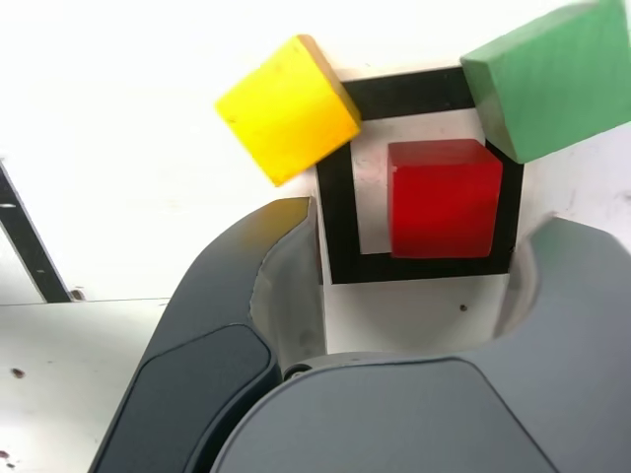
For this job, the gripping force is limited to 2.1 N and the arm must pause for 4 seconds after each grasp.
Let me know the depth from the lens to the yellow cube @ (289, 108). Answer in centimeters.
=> 13.8 cm.
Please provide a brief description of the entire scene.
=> Three coloured blocks rest on a white surface marked with a black square outline. The red block overlaps the outline, while the yellow and green blocks sit at its upper corners. Two grey gripper fingers extend into view from the bottom, and part of another black line is visible at the left.
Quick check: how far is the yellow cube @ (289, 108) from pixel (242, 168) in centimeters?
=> 6.3 cm.
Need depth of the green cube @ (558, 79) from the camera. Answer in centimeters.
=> 12.6 cm.
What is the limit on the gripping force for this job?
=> The gripping force is limited to 2.1 N.
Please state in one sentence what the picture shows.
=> The picture shows a grey gripper above a white surface, with a yellow, a red and a green block near a black square outline.
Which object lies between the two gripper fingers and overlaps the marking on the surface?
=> The red block lies between the fingers and overlaps the black square outline.
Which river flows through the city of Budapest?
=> The Danube
